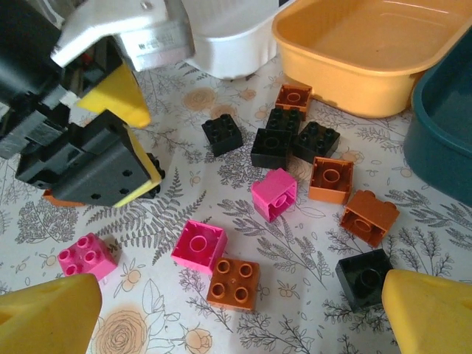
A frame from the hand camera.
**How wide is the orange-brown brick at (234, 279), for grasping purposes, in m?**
~0.031 m

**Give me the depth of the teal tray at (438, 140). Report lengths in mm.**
~192 mm

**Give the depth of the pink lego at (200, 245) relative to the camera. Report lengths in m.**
~0.217 m

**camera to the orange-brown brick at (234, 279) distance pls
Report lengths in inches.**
~7.8 in

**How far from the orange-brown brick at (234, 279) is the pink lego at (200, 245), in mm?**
~37 mm

